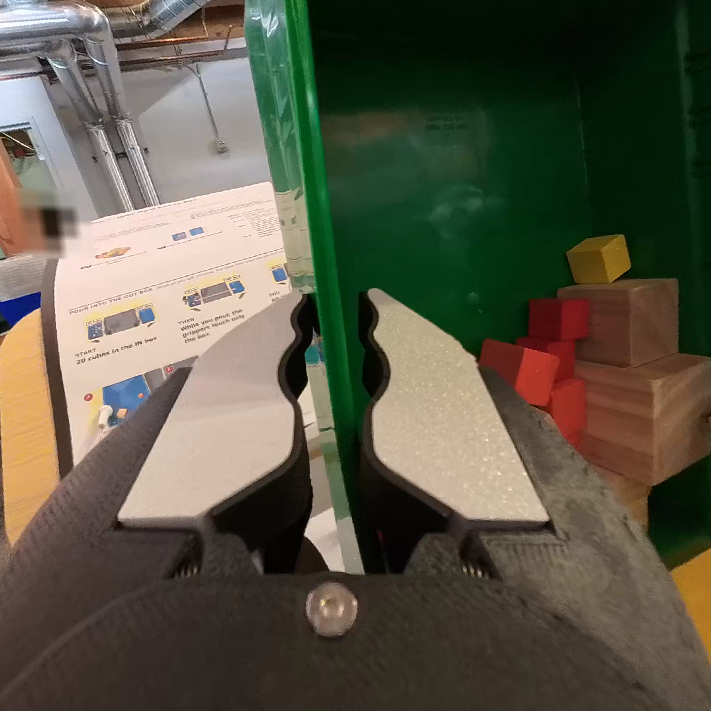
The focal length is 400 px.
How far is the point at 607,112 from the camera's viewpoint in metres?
0.22

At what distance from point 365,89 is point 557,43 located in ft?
0.40

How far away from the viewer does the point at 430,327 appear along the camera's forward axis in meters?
0.11

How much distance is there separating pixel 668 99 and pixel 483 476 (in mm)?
231

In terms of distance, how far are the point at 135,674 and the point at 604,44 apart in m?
0.30

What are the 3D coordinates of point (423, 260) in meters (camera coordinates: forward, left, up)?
(0.196, -0.032, 0.048)

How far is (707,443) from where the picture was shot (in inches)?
8.38

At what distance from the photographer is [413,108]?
0.618 ft

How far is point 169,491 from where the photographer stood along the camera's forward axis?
0.218ft

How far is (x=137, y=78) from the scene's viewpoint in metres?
3.62

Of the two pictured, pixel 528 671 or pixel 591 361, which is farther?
pixel 591 361

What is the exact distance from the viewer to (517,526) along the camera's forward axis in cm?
6.6

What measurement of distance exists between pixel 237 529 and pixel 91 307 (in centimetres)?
38.3

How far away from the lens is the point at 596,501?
69mm

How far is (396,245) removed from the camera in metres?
0.19

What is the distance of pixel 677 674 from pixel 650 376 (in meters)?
0.17

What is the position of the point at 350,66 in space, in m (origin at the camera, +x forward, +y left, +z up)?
(0.175, 0.003, 0.133)

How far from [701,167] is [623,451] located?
0.14m

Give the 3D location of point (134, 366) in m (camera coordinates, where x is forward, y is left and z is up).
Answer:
(0.340, 0.194, -0.008)
